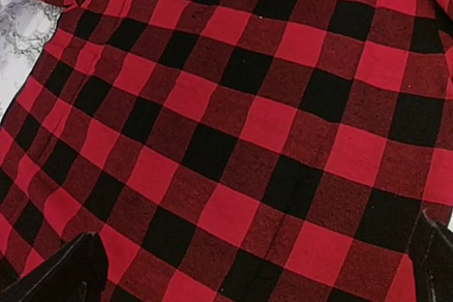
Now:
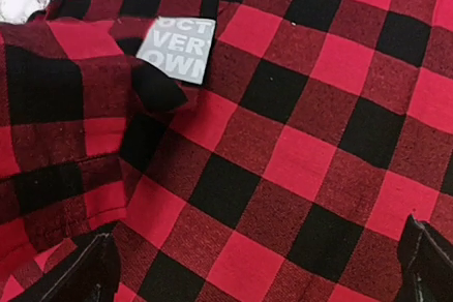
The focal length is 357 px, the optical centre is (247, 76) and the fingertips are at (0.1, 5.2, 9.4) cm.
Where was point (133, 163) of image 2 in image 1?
[135, 138]
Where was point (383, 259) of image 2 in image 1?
[342, 197]
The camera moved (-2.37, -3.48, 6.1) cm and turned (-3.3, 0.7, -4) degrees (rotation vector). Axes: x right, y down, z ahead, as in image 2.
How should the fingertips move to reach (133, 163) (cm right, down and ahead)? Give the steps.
In image 1: (135, 138)
Lens distortion: small
Without the rotation = (135, 138) rotated by (3.3, -0.7, 4) degrees = (128, 109)
Parallax in y = 109 − 163 = -54 px
Pixels from centre = 109 − 76 = 33 px
Depth = (focal length × move down − pixels from centre × move ahead) ÷ parallax = (357 × (-3.48) − 33 × 6.1) ÷ (-54) = (-1242.36 − 201.3) ÷ (-54) = -1443.66 ÷ (-54) = 26.7 cm
Right of the camera ≈ -9.1 cm
Down from the camera ≈ 7.0 cm
Offset = (right, down, depth) − fingertips = (-9.1, 7.0, 26.7) − (0.1, 5.2, 9.4) = (-9.2, 1.8, 17.3) cm
Between the fingers? no
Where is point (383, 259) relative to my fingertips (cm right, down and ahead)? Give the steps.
In image 1: (342, 197)
Lens distortion: too large to triangulate
Depth ≈ 19.2 cm
Right of the camera ≈ 8.5 cm
Down from the camera ≈ 11.4 cm
Offset = (right, down, depth) − fingertips = (8.5, 11.4, 19.2) − (0.1, 5.2, 9.4) = (8.4, 6.2, 9.8) cm
Between the fingers? no
